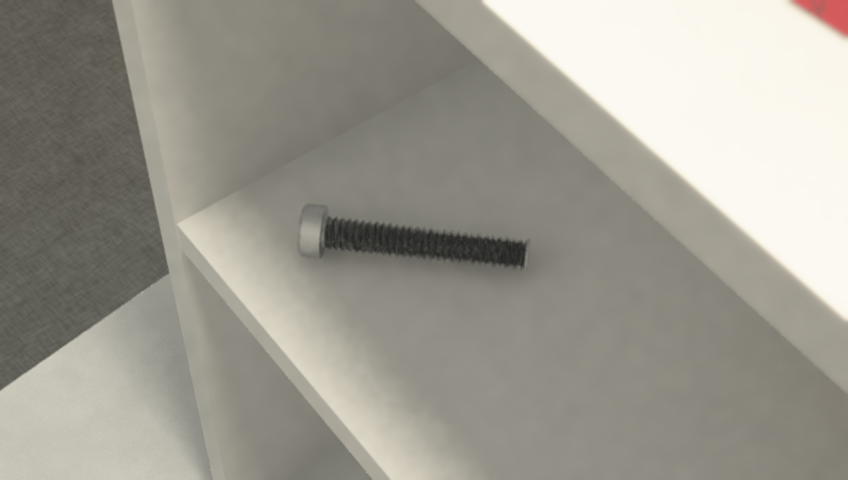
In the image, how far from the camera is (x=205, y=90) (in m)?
0.391

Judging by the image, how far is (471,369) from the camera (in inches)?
15.43

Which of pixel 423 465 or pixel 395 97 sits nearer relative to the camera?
pixel 423 465

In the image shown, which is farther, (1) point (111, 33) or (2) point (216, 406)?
(1) point (111, 33)

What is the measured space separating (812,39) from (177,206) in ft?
0.803

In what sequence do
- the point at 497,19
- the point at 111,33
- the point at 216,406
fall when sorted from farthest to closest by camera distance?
the point at 111,33
the point at 216,406
the point at 497,19

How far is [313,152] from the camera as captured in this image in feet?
1.443

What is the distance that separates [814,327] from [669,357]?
21.2cm

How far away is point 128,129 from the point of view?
178.2cm

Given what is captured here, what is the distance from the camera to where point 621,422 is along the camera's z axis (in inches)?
15.05

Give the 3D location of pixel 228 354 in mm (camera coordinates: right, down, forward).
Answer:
(-67, 39, 487)

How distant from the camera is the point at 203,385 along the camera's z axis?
19.52 inches

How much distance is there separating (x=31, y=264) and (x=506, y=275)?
1.328 m

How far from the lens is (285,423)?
54.6 cm

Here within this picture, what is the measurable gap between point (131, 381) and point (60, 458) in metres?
0.045

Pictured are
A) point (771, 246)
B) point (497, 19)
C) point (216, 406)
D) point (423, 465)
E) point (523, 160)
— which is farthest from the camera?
point (216, 406)

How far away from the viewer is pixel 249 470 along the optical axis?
55.3 cm

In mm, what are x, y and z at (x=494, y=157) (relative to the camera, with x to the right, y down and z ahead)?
(22, -25, 440)

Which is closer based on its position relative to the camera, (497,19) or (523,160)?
(497,19)

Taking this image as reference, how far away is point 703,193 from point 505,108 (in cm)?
26.4

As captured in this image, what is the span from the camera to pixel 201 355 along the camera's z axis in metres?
0.477

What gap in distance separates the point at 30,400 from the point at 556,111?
0.451m

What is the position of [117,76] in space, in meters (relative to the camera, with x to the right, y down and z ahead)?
(-0.396, -0.211, 1.839)
